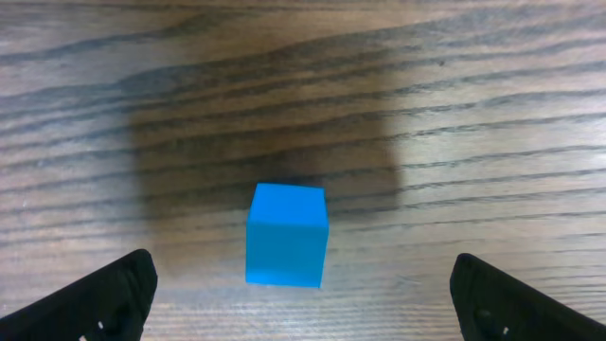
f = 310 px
depth at the point at 393,86: 4.1in
closest to lens, the blue cube at pixel 287,236 or the point at 458,222: The blue cube at pixel 287,236
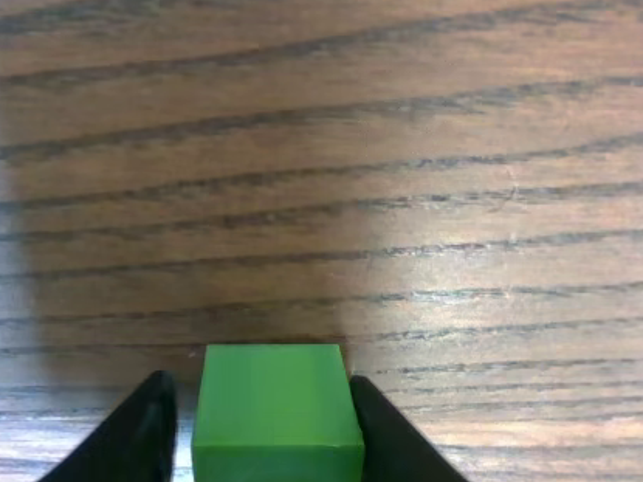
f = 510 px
depth at the point at 496,138: 3.5in
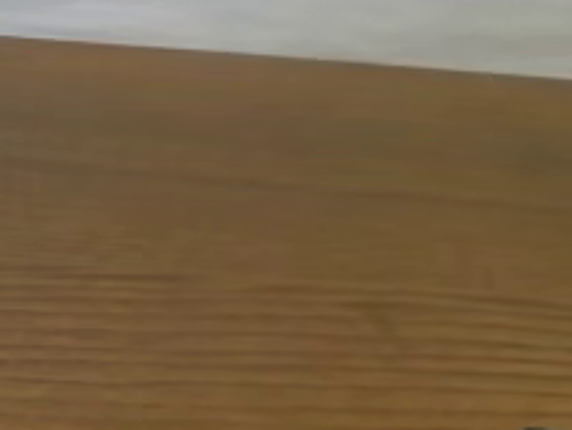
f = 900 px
depth at the point at 47,152: 19.3in
